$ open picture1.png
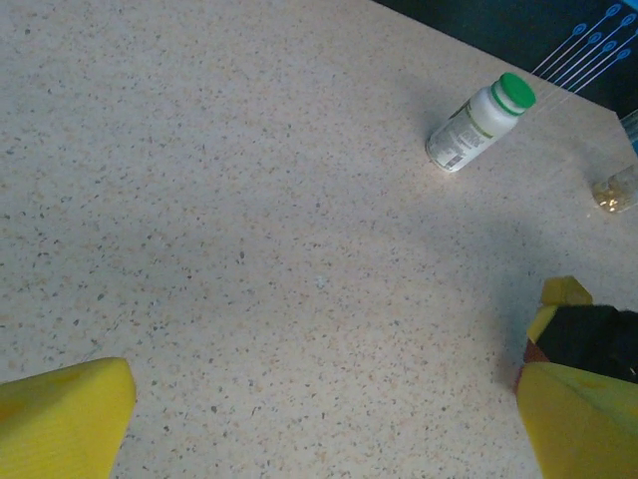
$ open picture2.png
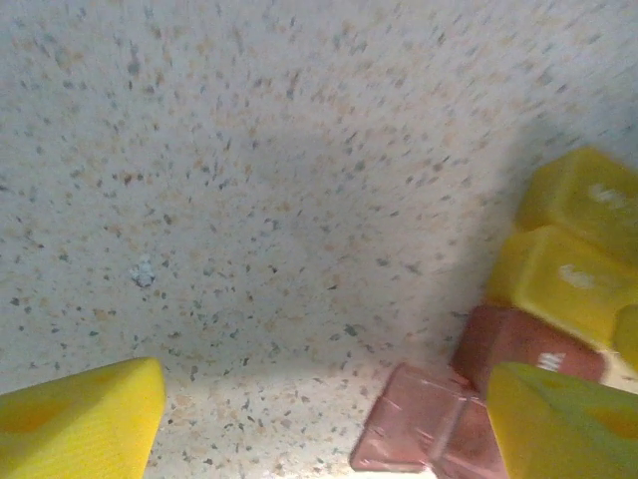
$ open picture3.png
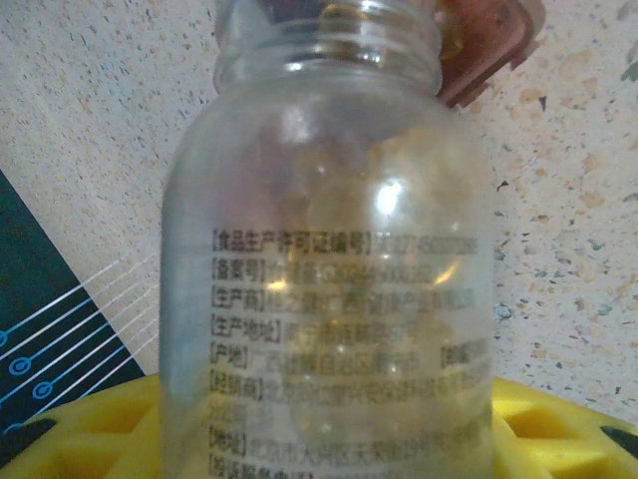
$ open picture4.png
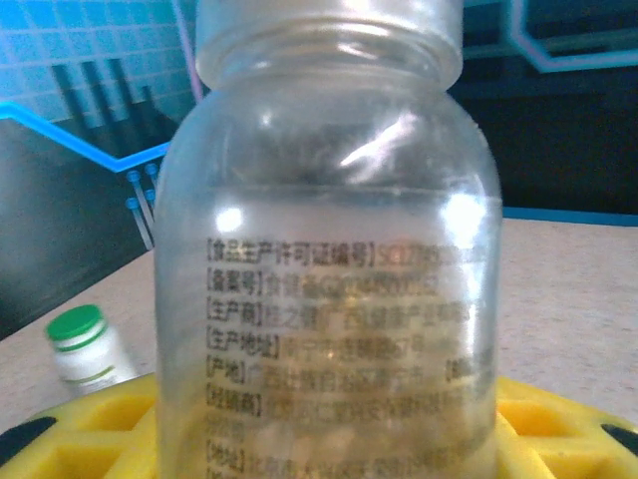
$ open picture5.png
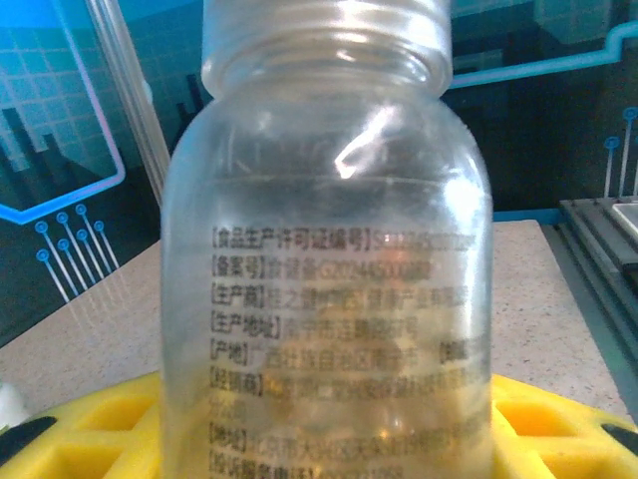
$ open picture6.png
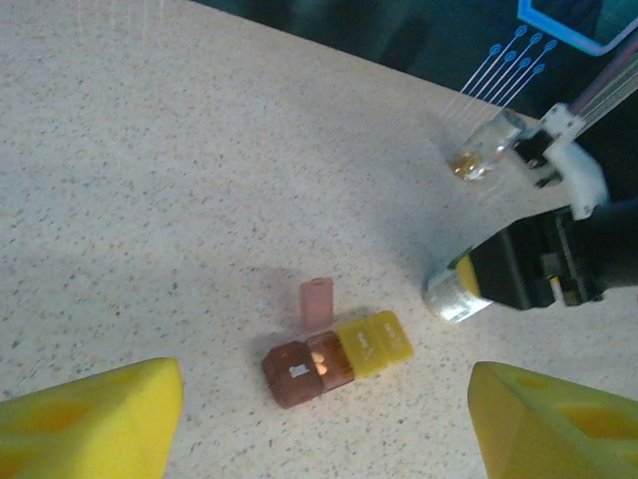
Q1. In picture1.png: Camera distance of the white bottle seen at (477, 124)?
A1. 14.7 inches

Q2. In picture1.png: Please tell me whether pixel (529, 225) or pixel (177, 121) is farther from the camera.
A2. pixel (529, 225)

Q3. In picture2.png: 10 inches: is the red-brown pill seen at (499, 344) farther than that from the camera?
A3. no

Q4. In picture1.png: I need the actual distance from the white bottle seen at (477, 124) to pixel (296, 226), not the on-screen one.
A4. 8.1 inches

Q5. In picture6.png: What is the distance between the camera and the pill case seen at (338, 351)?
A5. 11.0 inches

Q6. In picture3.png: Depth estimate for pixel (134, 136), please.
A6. 7.3 inches

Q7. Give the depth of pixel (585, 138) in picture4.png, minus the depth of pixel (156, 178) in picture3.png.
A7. 14.0 inches

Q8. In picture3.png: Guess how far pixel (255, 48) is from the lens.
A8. 2.3 inches

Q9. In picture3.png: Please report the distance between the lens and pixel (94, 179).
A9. 9.5 inches

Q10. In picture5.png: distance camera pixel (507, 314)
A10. 15.4 inches

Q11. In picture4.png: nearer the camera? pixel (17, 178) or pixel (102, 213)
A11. pixel (17, 178)

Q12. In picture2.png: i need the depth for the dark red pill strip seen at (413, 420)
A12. 4.9 inches

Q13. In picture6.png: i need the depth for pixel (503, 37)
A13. 24.4 inches

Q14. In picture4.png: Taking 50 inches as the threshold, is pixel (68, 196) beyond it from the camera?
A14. no

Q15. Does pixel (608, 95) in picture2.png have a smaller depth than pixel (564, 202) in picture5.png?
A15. yes

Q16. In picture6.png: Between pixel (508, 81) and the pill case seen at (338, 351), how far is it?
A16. 25.3 inches

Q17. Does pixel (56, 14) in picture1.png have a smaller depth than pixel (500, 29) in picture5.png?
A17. yes

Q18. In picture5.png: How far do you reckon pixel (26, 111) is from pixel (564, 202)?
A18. 32.9 inches

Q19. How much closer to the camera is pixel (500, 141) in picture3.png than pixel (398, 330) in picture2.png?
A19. 1.8 inches

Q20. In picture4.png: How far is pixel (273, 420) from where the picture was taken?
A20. 1.9 inches

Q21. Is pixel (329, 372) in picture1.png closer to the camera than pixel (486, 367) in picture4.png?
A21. no

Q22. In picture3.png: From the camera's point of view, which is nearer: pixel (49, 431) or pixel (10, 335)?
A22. pixel (49, 431)

